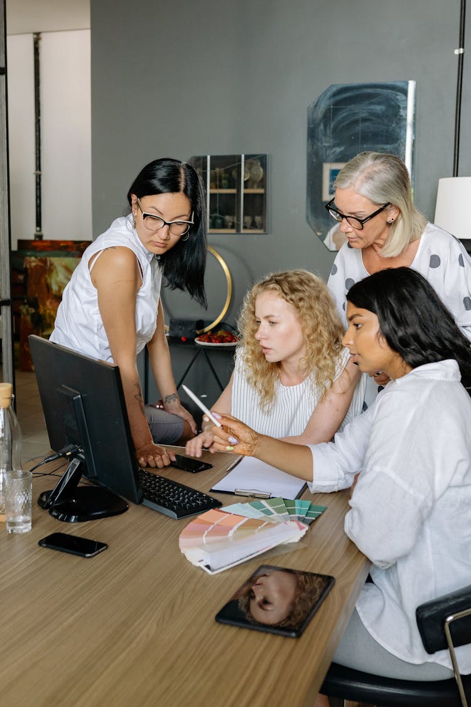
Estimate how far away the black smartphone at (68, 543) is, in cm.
135.5
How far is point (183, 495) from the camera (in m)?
1.581
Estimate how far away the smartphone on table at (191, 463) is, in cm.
187.9
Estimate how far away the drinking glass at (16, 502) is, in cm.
142.8
